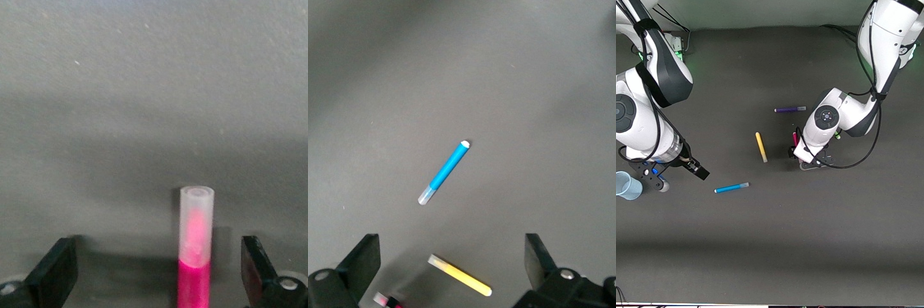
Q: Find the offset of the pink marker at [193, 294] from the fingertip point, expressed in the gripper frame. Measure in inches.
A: 0.7 in to the right / 0.4 in down / 0.5 in back
